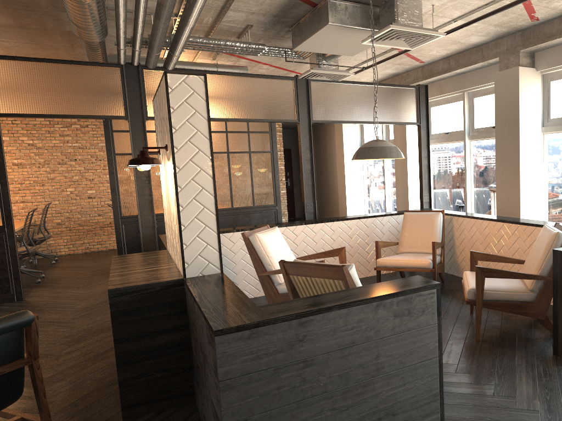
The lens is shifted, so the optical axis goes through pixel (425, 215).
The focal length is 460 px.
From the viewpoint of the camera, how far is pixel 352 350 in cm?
231

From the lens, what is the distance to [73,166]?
874cm

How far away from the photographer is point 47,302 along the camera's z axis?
215 inches

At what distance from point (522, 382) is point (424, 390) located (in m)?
0.85

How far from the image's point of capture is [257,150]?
276 inches

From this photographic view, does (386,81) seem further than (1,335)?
Yes

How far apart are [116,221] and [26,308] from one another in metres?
1.37

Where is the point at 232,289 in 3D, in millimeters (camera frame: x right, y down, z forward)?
(-1097, 424, 2594)

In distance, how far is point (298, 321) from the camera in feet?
7.02

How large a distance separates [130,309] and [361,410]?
5.18 ft

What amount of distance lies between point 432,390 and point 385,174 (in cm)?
746

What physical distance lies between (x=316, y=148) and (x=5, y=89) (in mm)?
8309

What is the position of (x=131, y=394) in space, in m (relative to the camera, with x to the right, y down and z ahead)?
(-1.80, 1.11, 2.81)

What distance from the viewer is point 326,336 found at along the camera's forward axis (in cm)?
222

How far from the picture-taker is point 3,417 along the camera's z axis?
8.78 ft

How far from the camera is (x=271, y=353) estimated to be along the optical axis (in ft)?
6.84

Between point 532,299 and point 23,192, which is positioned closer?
point 532,299

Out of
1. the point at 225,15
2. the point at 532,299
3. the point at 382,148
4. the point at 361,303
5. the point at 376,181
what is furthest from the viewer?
the point at 376,181

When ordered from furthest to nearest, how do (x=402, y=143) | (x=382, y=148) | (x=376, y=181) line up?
(x=376, y=181) → (x=402, y=143) → (x=382, y=148)

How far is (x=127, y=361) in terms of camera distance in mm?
2782

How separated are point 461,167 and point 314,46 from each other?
3.32 m

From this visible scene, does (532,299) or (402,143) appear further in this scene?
(402,143)

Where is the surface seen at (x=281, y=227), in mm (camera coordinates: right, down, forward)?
(-1734, 153, 5501)
